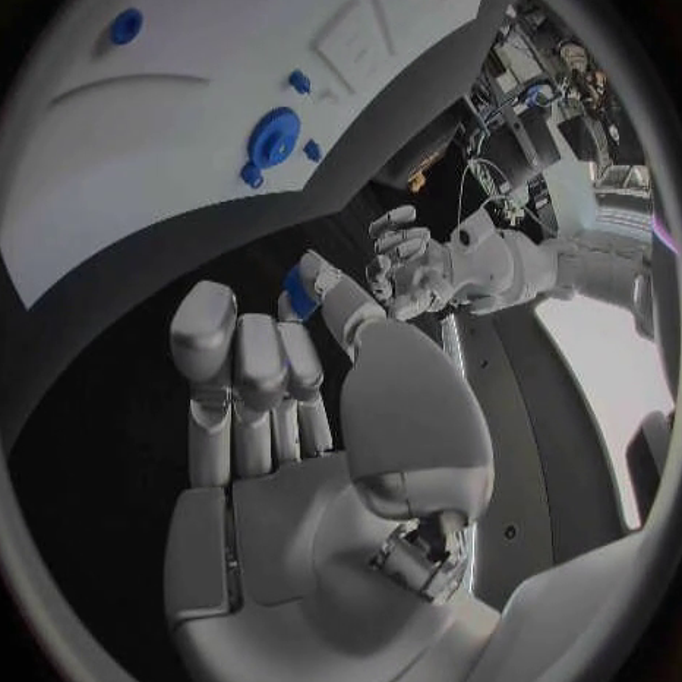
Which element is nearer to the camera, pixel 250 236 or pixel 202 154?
pixel 202 154

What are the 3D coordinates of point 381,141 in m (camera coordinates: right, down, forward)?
(0.102, -0.387, 0.381)

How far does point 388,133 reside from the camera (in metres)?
0.367

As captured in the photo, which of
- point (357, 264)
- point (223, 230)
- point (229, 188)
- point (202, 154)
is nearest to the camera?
point (202, 154)

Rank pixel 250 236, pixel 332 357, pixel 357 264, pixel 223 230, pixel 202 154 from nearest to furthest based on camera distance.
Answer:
pixel 202 154
pixel 223 230
pixel 250 236
pixel 332 357
pixel 357 264

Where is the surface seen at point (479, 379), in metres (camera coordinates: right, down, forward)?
(1.737, 0.386, 2.116)

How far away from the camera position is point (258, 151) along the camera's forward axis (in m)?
0.147

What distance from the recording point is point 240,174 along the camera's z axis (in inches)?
6.59

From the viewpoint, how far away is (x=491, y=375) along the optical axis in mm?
2020

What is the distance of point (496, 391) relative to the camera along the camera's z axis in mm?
1904

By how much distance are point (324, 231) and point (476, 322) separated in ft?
7.839

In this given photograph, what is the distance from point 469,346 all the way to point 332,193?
8.682 ft

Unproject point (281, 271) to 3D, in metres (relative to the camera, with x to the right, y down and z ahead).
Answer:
(-0.264, -0.250, 0.837)

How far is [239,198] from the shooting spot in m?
0.209

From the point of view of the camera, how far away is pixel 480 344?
2274 mm

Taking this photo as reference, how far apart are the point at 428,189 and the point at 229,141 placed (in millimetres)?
2932

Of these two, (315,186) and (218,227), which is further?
(315,186)

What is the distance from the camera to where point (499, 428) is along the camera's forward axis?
1743mm

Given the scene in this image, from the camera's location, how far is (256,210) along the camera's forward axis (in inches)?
10.62

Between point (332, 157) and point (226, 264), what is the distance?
0.516 m

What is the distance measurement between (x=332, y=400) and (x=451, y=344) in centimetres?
246.7

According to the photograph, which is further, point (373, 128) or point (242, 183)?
point (373, 128)

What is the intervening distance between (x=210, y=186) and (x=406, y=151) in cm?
141.6
